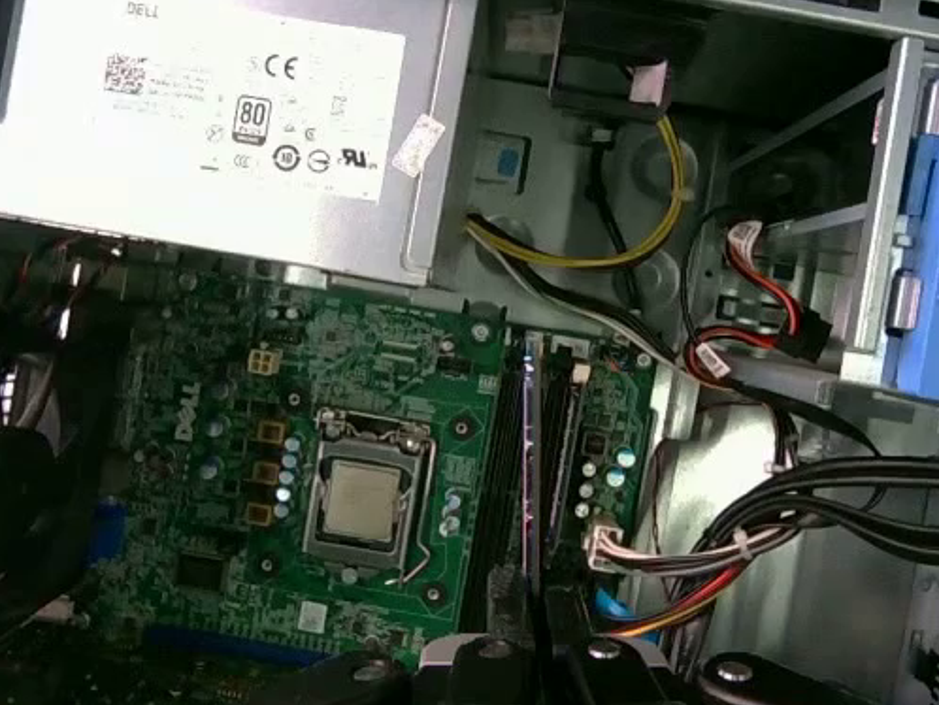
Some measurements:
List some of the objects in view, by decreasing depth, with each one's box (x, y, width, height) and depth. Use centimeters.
silver CPU: [302, 437, 124, 134]; 32.4 cm
yellow cable: [466, 117, 218, 153]; 29.4 cm

